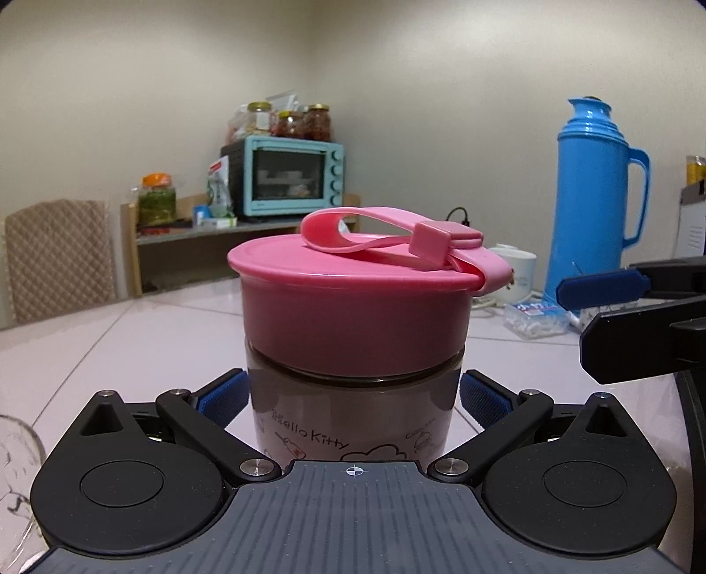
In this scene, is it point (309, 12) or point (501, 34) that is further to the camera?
point (309, 12)

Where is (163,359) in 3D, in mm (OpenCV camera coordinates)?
(-196, 70, 295)

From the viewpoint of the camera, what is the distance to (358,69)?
1164 mm

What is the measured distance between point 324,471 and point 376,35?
1.49 metres

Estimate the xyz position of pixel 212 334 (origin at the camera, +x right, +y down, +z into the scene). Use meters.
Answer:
(-0.168, 0.051, 0.366)

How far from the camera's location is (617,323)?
0.06 meters

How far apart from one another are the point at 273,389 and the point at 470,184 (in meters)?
1.04

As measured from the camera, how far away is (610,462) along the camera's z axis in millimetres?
48

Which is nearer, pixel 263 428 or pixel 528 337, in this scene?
pixel 263 428

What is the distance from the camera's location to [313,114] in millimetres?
1199

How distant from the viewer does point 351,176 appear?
131.2 centimetres

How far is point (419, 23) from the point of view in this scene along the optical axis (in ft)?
3.04

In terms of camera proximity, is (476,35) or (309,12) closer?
(476,35)

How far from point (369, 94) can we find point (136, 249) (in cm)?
102.5

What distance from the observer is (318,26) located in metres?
1.25

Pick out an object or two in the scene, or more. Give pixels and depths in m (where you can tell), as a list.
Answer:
- clear glass (18, 464)
- Hello Kitty bottle (353, 420): 0.091 m
- pale table (133, 345): 0.316 m
- blue thermos (591, 212): 0.369 m
- pink screw cap (353, 309): 0.078 m

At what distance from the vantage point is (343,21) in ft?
3.79

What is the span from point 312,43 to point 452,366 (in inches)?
69.30
